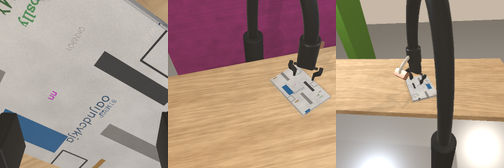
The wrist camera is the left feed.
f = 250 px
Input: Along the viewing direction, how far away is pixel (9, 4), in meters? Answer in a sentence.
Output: The distance between the lens and pixel (9, 4) is 0.127 m.
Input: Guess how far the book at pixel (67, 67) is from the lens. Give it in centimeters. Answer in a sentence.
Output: The book at pixel (67, 67) lies at roughly 14.6 cm from the camera.
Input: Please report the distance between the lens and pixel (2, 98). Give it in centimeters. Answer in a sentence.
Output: Pixel (2, 98) appears at a camera distance of 16.1 cm.
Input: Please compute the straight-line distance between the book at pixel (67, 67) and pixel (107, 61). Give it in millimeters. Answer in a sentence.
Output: distance from the book at pixel (67, 67) to pixel (107, 61) is roughly 24 mm
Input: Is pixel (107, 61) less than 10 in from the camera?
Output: yes
